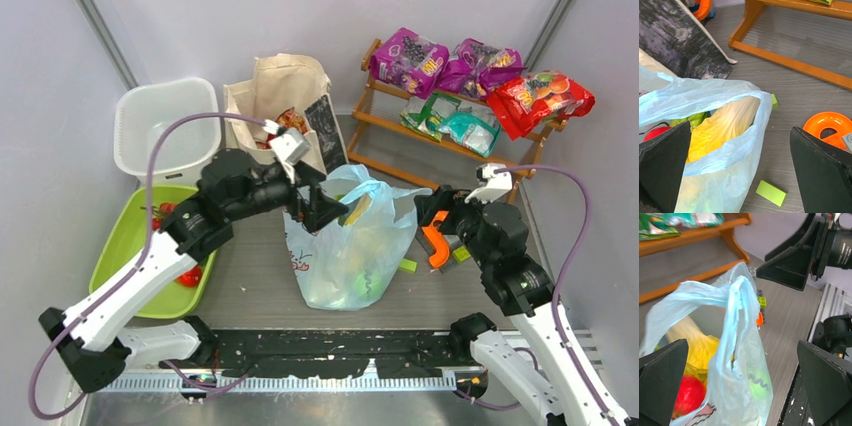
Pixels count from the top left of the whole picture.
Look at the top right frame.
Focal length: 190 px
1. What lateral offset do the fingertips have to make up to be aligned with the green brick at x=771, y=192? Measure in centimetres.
Right by 5.7 centimetres.
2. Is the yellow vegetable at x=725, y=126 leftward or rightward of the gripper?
Left.
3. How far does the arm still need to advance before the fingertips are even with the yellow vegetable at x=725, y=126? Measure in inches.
~4.8 inches.
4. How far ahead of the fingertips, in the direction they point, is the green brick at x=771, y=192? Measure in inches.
~0.7 inches.
